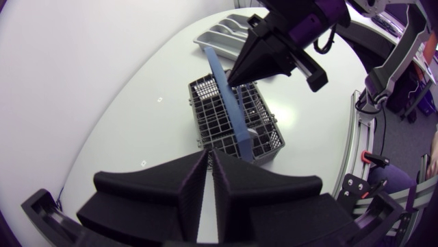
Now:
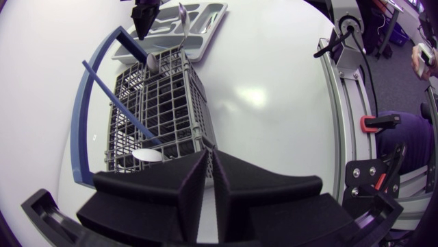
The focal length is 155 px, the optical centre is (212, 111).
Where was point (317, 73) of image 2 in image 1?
[345, 115]
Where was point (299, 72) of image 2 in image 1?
[334, 108]
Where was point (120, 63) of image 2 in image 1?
[198, 47]
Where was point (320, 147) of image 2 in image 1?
[332, 160]
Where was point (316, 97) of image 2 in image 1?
[339, 129]
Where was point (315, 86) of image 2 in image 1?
[341, 121]
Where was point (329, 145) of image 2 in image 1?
[338, 161]
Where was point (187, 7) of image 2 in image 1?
hidden
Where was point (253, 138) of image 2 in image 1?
[295, 140]
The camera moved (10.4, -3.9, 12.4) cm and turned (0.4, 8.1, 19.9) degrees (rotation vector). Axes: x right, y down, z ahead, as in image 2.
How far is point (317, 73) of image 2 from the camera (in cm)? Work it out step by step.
Match in image 1: (345, 115)
Lens distortion: too large to triangulate
Depth by eye: about 27.6 cm
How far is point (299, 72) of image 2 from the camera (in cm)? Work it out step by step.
Match in image 1: (334, 108)
Lens distortion: too large to triangulate
Depth by eye: about 29.0 cm
